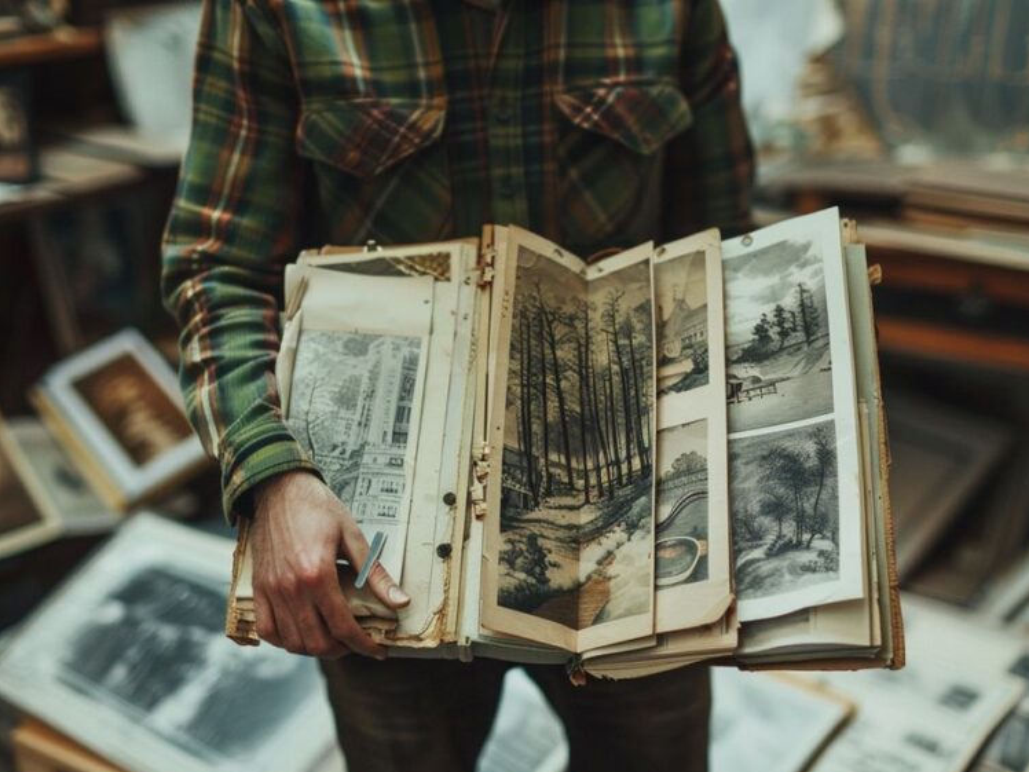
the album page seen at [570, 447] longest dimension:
1.0 ft
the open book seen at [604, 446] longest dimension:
1.5 ft
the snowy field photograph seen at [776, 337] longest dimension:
0.5 ft
